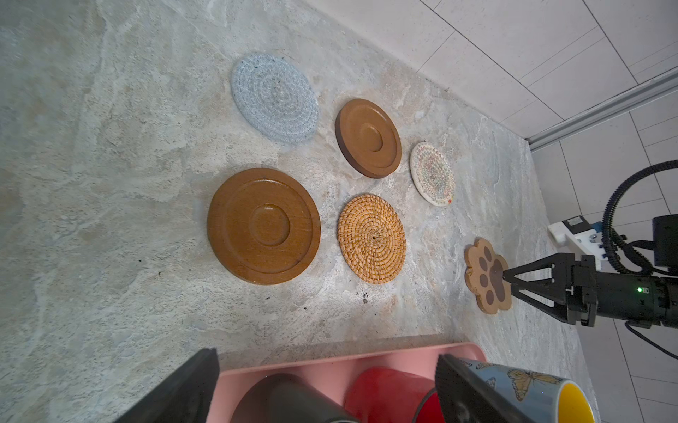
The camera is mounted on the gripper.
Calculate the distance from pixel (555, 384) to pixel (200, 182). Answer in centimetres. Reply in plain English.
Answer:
It's about 37.8 cm.
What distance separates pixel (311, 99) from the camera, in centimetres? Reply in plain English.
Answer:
30.2 cm, roughly.
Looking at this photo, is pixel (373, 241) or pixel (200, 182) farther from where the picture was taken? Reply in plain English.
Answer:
The farther one is pixel (373, 241).
